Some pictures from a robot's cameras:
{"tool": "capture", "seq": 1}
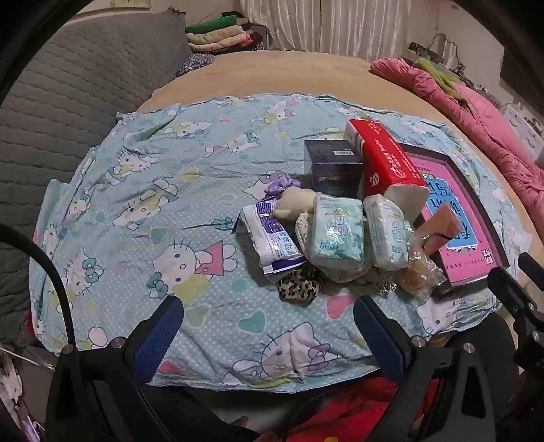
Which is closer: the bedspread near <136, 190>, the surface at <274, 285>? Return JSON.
{"answer": "surface at <274, 285>"}

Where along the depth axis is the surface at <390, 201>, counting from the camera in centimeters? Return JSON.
{"answer_cm": 20.4}

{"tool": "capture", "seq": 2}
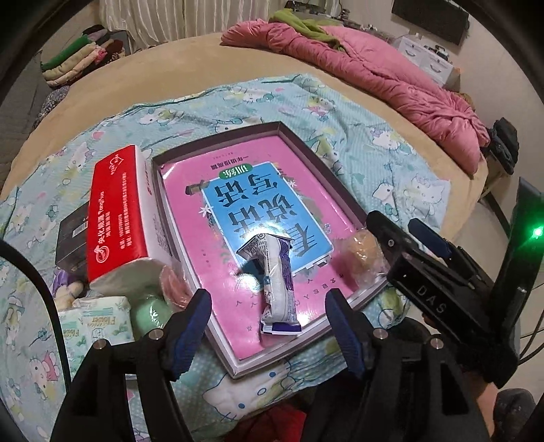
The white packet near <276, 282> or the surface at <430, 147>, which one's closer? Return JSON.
{"answer": "white packet near <276, 282>"}

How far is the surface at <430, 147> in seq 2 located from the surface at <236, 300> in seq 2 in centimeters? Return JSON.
{"answer_cm": 62.0}

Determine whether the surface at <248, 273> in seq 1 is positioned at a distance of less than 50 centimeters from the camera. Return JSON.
{"answer": true}

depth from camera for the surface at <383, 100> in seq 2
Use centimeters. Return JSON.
{"answer_cm": 50.8}

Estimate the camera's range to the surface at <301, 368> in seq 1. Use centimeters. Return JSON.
{"answer_cm": 19.6}

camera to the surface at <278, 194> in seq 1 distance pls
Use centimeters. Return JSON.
{"answer_cm": 28.2}

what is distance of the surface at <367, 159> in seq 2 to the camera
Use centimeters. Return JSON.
{"answer_cm": 34.1}

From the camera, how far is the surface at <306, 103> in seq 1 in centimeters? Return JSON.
{"answer_cm": 49.8}

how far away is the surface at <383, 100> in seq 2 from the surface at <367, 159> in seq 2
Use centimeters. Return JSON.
{"answer_cm": 40.5}

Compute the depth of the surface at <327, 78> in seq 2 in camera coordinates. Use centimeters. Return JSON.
{"answer_cm": 54.5}

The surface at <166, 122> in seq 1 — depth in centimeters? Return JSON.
{"answer_cm": 44.9}

